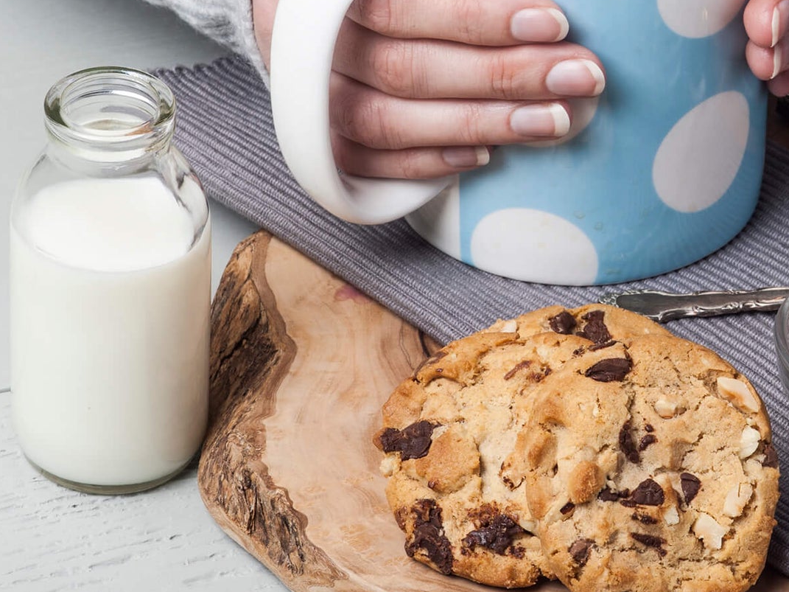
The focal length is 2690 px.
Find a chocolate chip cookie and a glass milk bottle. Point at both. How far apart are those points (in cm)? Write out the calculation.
Chocolate chip cookie: pixel (479, 439), depth ≈ 67.0 cm
Glass milk bottle: pixel (108, 288), depth ≈ 67.1 cm
Difference in the image plane ≈ 10.0 cm
Depth difference = 67.1 - 67.0 = 0.1 cm
Total distance = √(difference in the image plane² + depth difference²) = √(10.0² + 0.1²) = 10.0 cm
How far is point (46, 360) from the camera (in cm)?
68.8
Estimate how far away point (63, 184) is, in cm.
68.6
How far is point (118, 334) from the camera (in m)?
0.677
